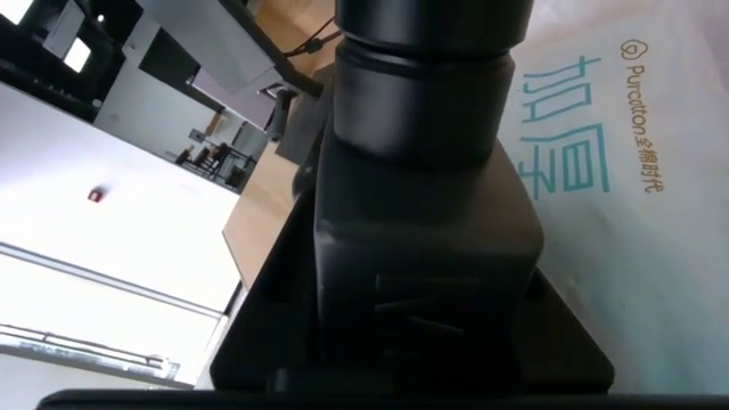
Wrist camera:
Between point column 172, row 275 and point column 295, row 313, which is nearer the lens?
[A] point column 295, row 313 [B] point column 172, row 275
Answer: A
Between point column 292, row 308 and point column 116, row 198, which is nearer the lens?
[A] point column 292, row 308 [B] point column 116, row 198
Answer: A
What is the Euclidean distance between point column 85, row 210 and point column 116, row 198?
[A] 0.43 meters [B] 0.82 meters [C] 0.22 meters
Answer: C
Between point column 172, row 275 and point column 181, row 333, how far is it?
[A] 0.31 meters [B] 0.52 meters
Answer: B
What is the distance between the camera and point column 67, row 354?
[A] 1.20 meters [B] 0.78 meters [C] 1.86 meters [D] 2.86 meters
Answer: D
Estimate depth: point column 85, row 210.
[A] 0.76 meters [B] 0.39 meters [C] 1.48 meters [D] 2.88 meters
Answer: D
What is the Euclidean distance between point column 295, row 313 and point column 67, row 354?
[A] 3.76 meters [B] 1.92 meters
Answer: A
